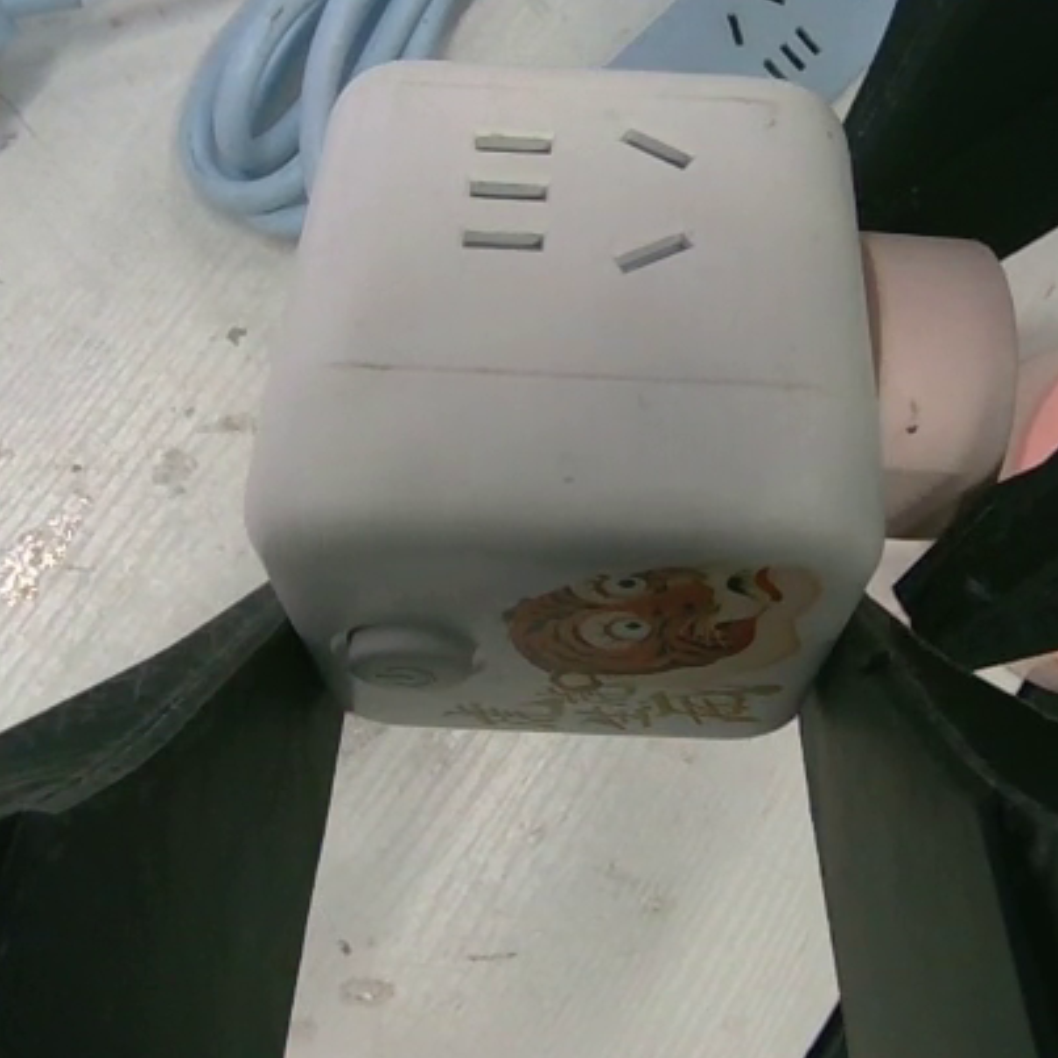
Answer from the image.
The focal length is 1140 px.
Can I get the width of the white rounded plastic cube socket? Report lengths in inches. Tell me briefly. Best guess: 2.1 inches.
